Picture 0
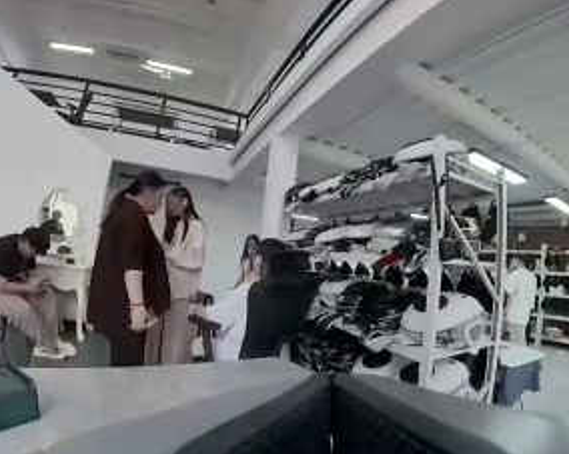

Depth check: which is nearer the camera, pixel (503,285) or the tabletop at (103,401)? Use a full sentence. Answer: Of the two, pixel (503,285) and the tabletop at (103,401), the one nearest the camera is the tabletop at (103,401).
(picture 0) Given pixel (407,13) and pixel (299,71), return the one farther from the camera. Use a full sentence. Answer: Checking pixel (407,13) against pixel (299,71), the farther from the camera turns out to be pixel (299,71).
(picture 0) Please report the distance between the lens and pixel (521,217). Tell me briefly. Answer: Measured from the camera, pixel (521,217) is 4.44 m away.
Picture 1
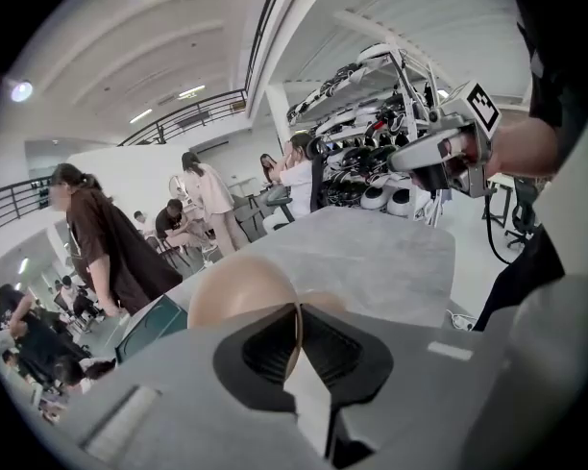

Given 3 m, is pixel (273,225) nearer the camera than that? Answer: Yep
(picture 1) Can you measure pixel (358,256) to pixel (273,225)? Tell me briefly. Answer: Going straight from pixel (358,256) to pixel (273,225) covers 1.28 m.
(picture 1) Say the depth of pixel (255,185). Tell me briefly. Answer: Pixel (255,185) sits 5.70 m from the camera.
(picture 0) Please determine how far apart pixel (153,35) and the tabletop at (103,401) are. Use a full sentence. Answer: A string stretched from pixel (153,35) to the tabletop at (103,401) would measure 9.06 m.
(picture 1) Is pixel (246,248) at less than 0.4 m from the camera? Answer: Nope
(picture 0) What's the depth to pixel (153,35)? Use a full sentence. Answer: From where the picture was taken, pixel (153,35) is about 7.12 m away.
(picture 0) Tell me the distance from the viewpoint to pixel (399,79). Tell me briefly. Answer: From the lens, pixel (399,79) is about 2.05 m away.
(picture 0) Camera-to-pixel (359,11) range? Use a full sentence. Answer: The distance from the camera to pixel (359,11) comes out to 1.74 m.
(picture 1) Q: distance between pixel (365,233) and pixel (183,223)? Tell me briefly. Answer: Straight-line distance, pixel (365,233) to pixel (183,223): 2.87 m.
